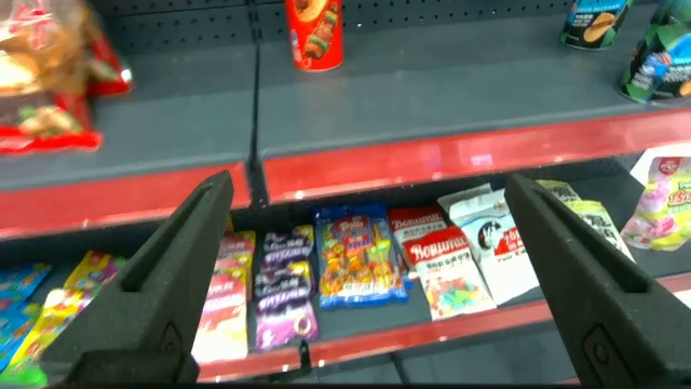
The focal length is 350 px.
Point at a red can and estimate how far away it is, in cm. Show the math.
Location: (315, 48)
Endpoints: (289, 36), (341, 34)
Size in the image = √((341 − 289)² + (36 − 34)²) = 52 px
Physical size ≈ 6.3 cm
Distance from the camera = focal length × physical size / size in the image = 350 × 6.3 / 52 = 42.4 cm
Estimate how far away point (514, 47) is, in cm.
49.1
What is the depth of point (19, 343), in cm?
62.5
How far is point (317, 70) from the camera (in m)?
0.452
